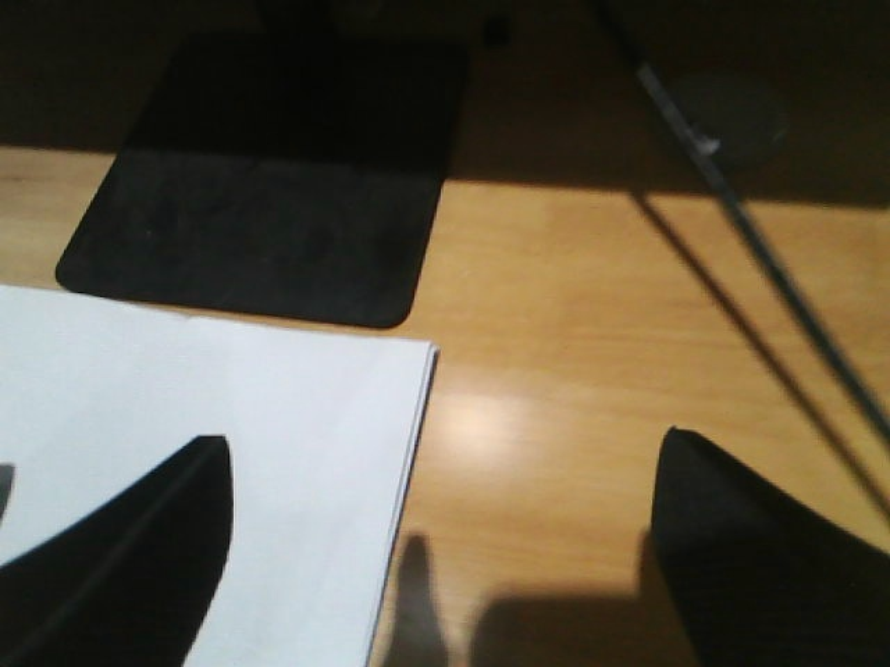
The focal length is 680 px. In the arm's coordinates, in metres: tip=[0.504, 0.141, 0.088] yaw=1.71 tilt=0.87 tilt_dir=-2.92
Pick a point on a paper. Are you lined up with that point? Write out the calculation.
Paper: pixel (109, 382)
Going straight down, the gripper lands at: (475, 578)
Offset right in the picture ≈ -0.159 m
Offset up in the picture ≈ 0.083 m
Picture right, in the arm's axes = (cos(yaw), sin(yaw)) = (cos(1.71), sin(1.71)) = (-0.139, 0.990)
Picture up, in the arm's axes = (-sin(yaw), cos(yaw)) = (-0.990, -0.139)
Move = offset right * picture right + offset up * picture up = -0.159 * (-0.139, 0.990) + 0.083 * (-0.990, -0.139) = (-0.060, -0.169) m
Target = tip + move = (0.504, 0.141) + (-0.060, -0.169) = (0.444, -0.028) m
Distance to move = sqrt((-0.060)^2 + (-0.169)^2) = 0.179 m
Lined up (within 0.02 m)? 0.179 >= 0.02, so no
